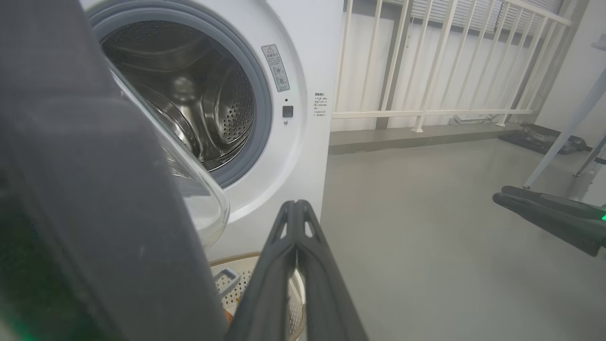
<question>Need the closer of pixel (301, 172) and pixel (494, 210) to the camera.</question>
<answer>pixel (301, 172)</answer>
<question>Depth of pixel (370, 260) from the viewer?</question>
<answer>roughly 71 cm</answer>
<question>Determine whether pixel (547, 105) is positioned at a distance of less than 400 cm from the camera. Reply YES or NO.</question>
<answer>YES</answer>
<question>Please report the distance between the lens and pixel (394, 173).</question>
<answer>roughly 125 cm</answer>
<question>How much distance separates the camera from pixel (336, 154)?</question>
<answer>roughly 146 cm</answer>
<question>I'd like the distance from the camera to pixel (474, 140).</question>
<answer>roughly 179 cm</answer>
